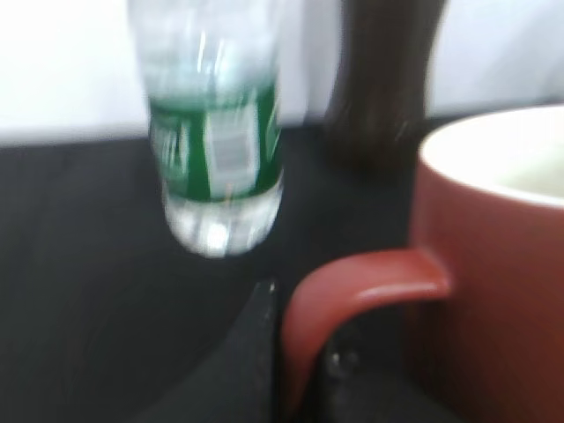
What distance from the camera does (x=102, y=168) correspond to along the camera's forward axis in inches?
10.18

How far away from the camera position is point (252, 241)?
0.664 feet

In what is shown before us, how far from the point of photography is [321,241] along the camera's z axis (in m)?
0.203

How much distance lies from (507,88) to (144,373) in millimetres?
315

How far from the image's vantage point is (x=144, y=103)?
305 mm

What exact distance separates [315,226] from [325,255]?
20mm

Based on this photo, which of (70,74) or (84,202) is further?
(70,74)

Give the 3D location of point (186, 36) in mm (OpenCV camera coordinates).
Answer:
(-33, -55, 149)

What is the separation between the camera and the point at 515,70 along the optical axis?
322 mm

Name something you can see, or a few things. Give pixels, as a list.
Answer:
- red cup [493,264]

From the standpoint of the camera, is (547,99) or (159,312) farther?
(547,99)

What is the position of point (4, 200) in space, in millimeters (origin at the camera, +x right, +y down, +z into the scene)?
(-148, 2, 234)

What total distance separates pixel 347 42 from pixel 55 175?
181 mm

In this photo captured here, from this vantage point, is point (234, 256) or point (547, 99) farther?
point (547, 99)

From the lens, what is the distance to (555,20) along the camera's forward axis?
0.305 meters

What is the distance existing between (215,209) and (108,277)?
0.177 feet

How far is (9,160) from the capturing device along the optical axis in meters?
0.268

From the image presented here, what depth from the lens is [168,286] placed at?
0.597ft
